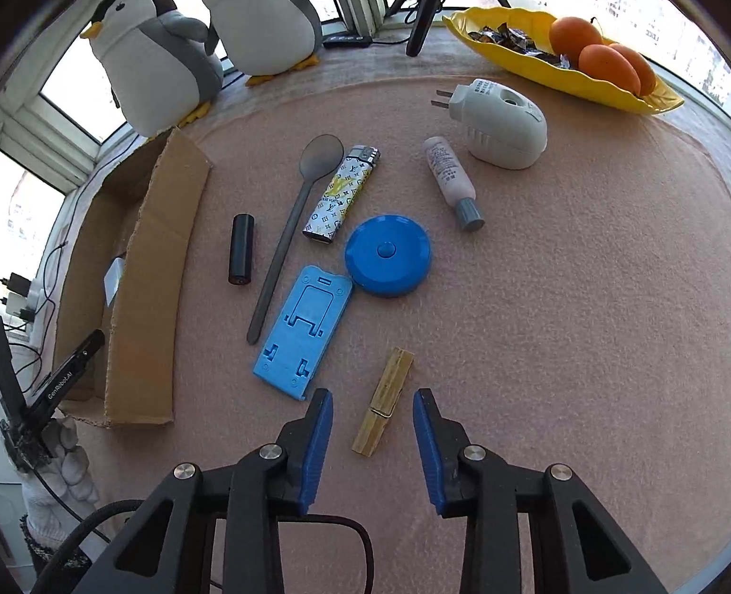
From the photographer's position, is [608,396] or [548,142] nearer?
[608,396]

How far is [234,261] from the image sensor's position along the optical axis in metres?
0.186

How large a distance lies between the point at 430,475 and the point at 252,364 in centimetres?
13.7

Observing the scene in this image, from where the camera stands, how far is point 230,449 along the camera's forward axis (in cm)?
16.1

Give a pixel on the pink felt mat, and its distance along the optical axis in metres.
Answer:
(584, 276), 0.146 metres

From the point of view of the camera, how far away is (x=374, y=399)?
0.142 m

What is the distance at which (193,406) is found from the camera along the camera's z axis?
17.6 centimetres

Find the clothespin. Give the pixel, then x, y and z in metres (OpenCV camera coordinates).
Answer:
(384, 402), at (0.009, 0.053, 0.140)

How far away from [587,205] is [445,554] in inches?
9.68

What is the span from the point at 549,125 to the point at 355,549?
34.7 centimetres

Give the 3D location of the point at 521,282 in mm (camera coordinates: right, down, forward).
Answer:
(91, -10, 154)

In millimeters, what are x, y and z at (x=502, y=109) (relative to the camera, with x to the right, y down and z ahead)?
(84, -120, 142)

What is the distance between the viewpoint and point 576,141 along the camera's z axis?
0.175 meters

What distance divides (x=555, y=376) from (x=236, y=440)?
19.9cm

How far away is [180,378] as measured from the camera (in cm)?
18.6

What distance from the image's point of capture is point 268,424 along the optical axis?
6.33 inches

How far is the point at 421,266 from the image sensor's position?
157mm

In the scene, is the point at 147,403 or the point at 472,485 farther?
the point at 147,403

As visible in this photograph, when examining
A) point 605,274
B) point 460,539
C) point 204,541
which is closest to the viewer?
point 204,541
